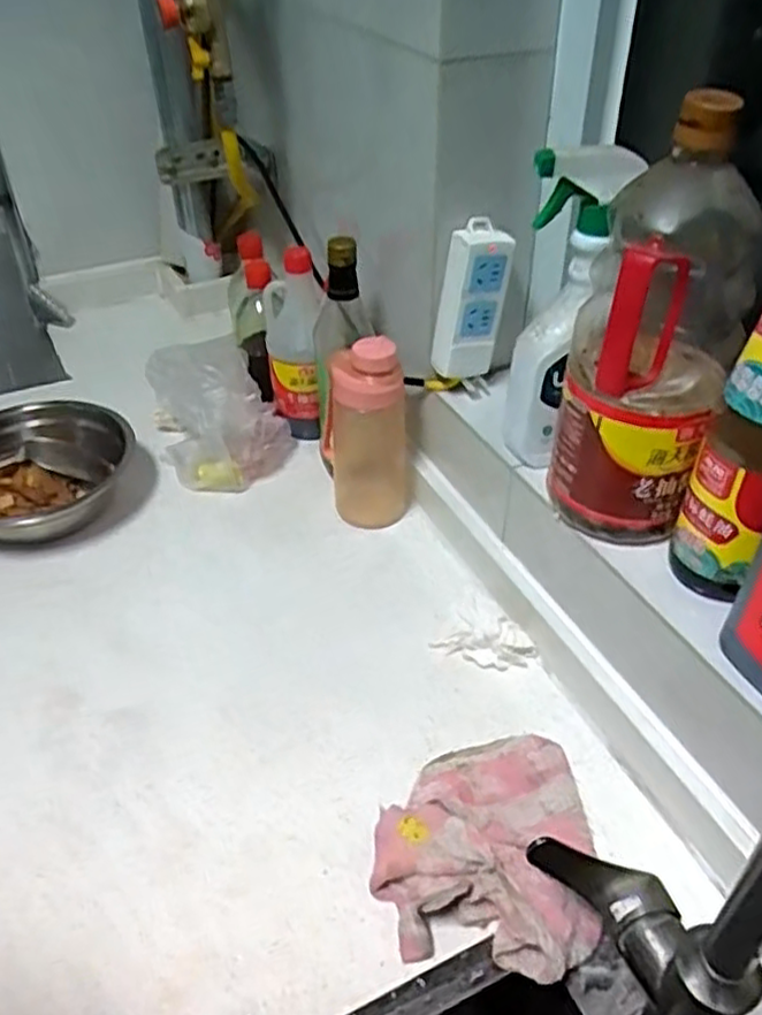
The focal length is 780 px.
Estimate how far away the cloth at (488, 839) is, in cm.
54.8
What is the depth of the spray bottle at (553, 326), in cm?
62.2
